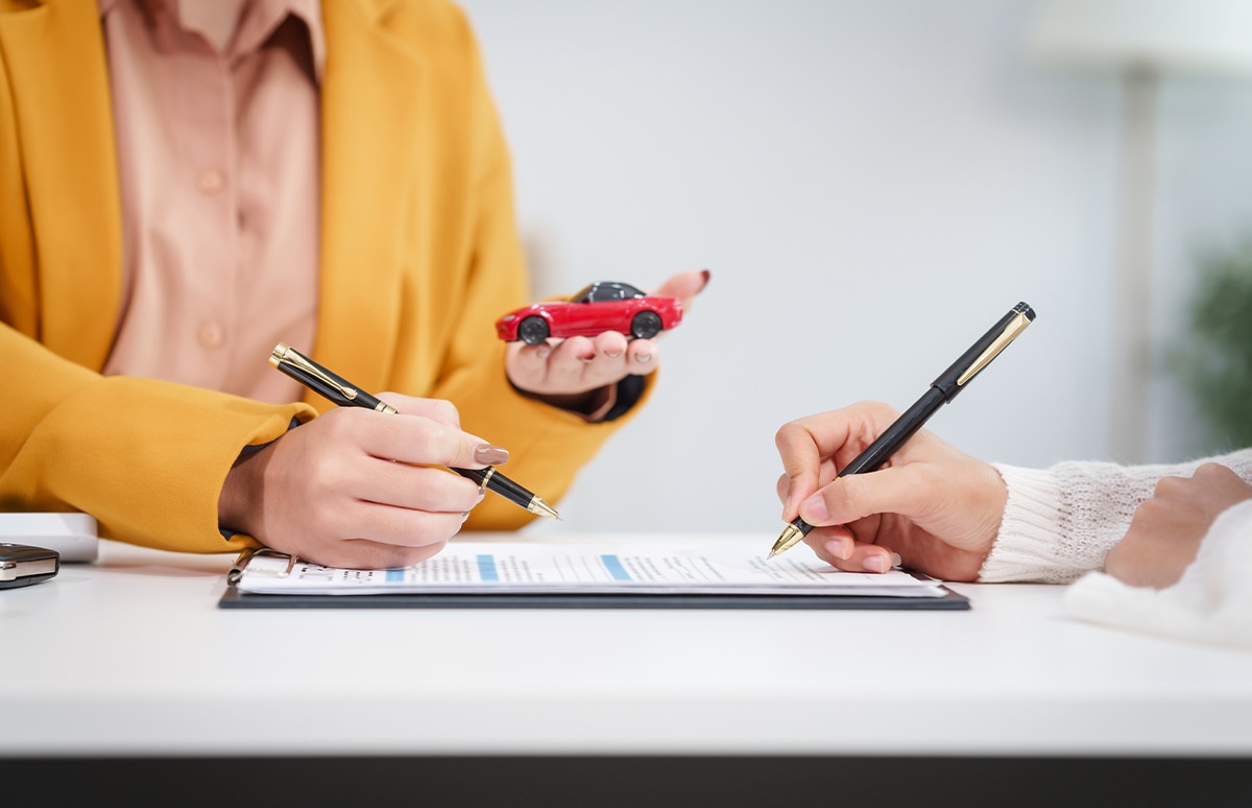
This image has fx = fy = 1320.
<question>How wide does the hand have to open to take the pen cap at [984, 351]? [cm] No need to be exact. Number only.</question>
<answer>1</answer>
<question>How long is the pen cap at [984, 351] please? [cm] No need to be exact. Number only.</question>
<answer>5</answer>
<question>Distance of the black pen with gold trim at [371, 402] relative to the pen cap at [984, 351]? [cm] No need to be exact. Number only.</question>
<answer>26</answer>
<question>What depth would a depth sensor at the camera report for the pen cap at [984, 351]? [cm] No need to be exact. Number only.</question>
<answer>56</answer>
<question>Compute the real length of the document on clipboard. [cm] No need to be exact. Number only.</question>
<answer>29</answer>
<question>Which one's longer overall, the pen clip at [308, 369] or the black pen with gold trim at [371, 402]?</question>
<answer>black pen with gold trim</answer>
